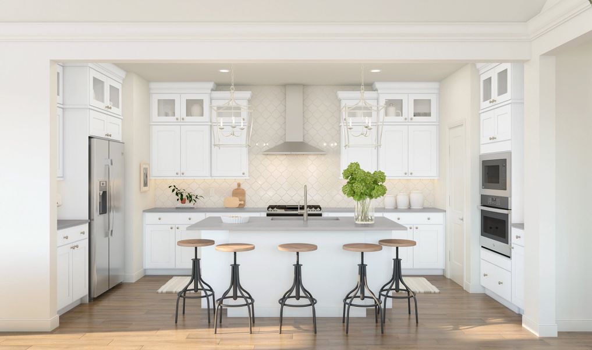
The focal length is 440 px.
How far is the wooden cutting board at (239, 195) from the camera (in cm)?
680.1
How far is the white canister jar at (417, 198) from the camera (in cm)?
659.8
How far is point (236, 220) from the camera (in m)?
4.539
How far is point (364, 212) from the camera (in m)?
4.566
